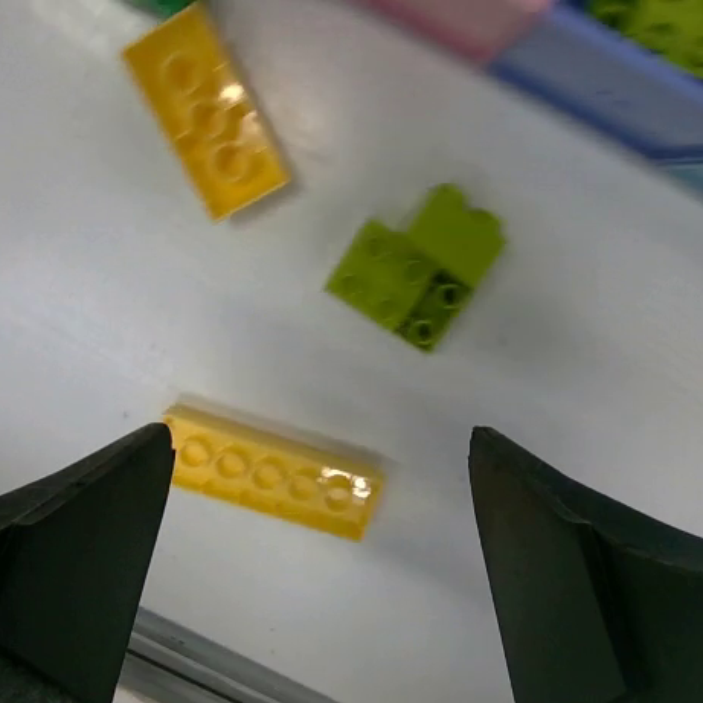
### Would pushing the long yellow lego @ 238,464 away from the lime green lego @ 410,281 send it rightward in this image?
No

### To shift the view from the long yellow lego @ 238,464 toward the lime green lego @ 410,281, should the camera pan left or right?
Right

